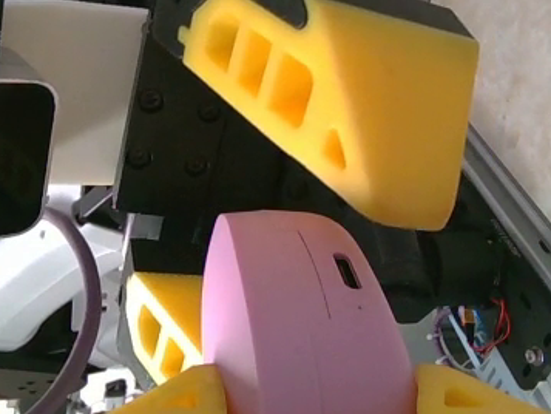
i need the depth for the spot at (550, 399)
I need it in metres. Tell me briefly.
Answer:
From the lens, the spot at (550, 399) is about 0.429 m away.
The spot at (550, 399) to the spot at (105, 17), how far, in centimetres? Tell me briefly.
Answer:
Measured point to point, the spot at (550, 399) and the spot at (105, 17) are 40.8 cm apart.
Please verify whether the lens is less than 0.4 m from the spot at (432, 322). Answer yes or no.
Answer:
No
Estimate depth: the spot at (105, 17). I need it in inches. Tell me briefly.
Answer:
The range from the camera to the spot at (105, 17) is 6.2 in.
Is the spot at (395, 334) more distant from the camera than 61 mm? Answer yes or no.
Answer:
Yes
